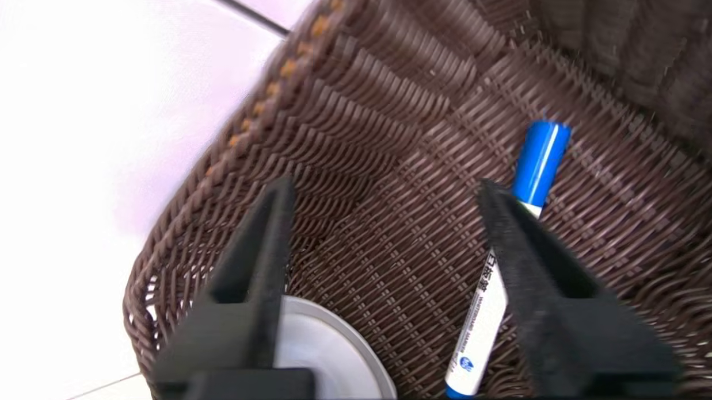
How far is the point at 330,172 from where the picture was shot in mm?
210

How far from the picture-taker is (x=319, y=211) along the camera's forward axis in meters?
0.238

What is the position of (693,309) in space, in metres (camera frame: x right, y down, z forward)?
(0.127, 0.041, 0.136)

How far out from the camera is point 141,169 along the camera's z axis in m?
0.166

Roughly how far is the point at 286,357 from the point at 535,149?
16.8 centimetres

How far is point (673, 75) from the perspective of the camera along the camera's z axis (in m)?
0.135

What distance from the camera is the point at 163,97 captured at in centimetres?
14.2

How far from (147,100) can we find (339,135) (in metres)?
0.087

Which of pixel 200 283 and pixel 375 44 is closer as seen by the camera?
pixel 375 44

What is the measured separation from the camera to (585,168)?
0.584 feet

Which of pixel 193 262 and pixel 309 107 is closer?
pixel 309 107

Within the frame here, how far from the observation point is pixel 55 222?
16.7 cm

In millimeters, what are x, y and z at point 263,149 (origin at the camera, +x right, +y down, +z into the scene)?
(-42, -23, 171)

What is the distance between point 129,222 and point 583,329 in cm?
20.2

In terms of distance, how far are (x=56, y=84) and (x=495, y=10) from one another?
179 mm

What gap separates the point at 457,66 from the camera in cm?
19.5

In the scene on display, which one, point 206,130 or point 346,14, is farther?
point 206,130
